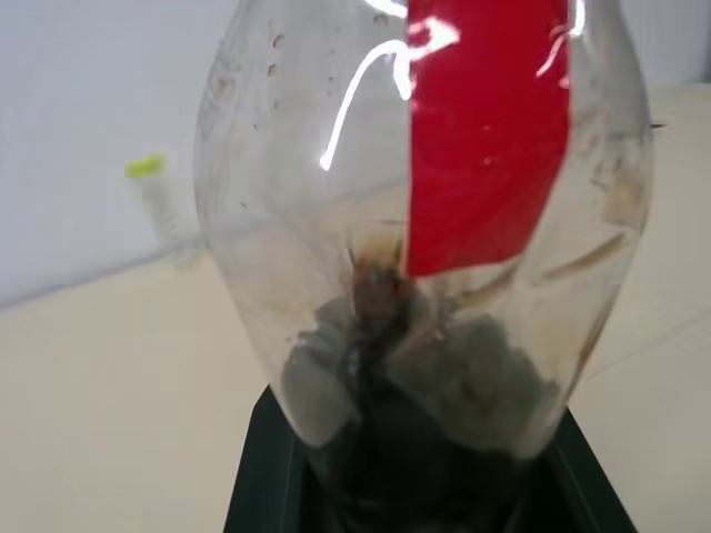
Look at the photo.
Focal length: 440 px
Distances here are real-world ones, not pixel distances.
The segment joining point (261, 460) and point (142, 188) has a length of 0.456m.
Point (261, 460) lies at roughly 0.063m from the camera.
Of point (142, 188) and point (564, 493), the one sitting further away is point (142, 188).
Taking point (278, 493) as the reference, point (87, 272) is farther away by 0.443m.
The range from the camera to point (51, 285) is 0.496m.
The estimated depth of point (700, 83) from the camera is 0.782m.
